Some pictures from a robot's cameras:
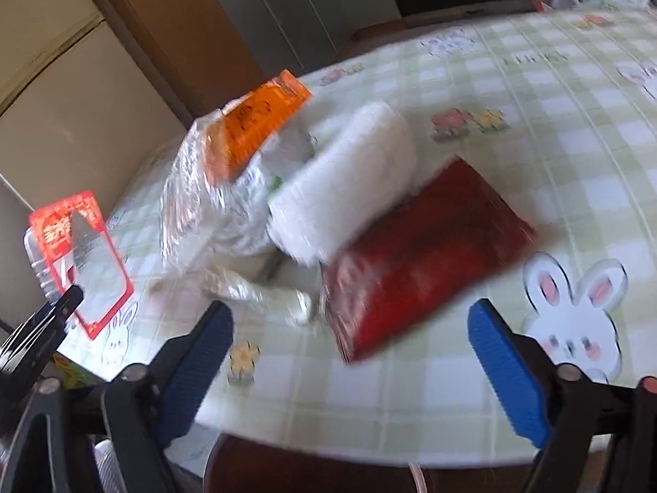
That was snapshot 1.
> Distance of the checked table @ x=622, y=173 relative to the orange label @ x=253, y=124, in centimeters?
approximately 31.5 centimeters
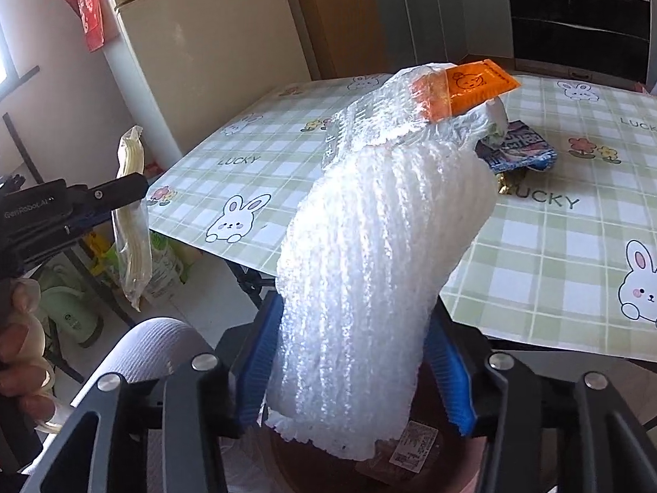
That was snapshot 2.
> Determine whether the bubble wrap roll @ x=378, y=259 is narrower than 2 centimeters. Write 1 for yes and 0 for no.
0
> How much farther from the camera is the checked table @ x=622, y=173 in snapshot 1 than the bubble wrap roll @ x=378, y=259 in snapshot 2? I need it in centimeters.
10.2 centimeters
